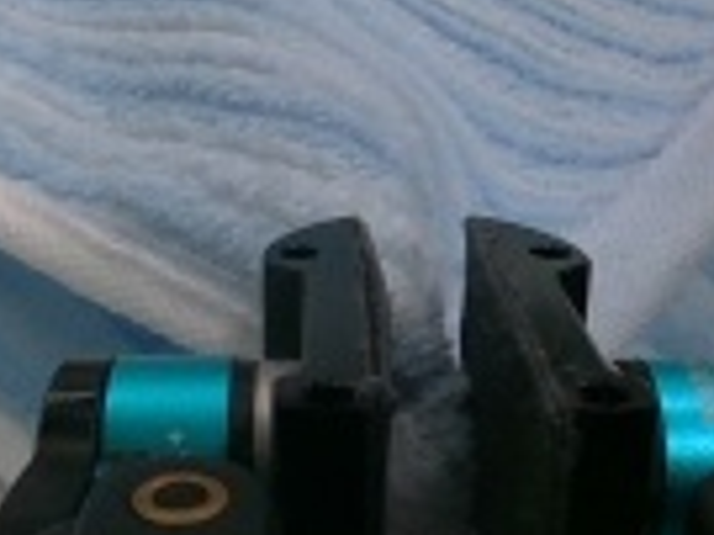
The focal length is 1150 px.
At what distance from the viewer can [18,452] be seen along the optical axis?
0.138 meters

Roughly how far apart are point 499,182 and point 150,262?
0.211ft

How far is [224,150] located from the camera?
0.164 meters

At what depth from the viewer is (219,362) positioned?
0.084 metres

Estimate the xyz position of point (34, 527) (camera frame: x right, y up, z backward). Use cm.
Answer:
(-2.1, -1.7, -7.3)

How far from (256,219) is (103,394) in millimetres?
66

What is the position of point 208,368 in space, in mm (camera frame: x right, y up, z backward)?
(-11, -7, -84)

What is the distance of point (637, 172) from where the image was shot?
0.189m

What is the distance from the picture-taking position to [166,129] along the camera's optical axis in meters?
0.167

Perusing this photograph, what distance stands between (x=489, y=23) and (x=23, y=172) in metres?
0.095

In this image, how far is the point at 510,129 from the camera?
191 millimetres

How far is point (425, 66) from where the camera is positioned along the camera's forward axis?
0.648ft

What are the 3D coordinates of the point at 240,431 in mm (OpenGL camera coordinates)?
(-8, -12, -81)

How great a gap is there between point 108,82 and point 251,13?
0.029m

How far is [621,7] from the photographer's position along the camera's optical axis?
21.9 cm

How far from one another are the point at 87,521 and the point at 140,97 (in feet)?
0.372

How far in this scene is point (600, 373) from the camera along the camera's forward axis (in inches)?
3.20
